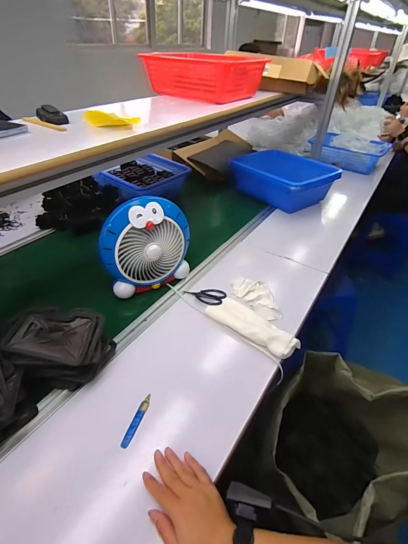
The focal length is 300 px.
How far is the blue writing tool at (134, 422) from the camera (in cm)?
55.7
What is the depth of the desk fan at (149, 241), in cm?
80.0
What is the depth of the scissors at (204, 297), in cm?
81.1
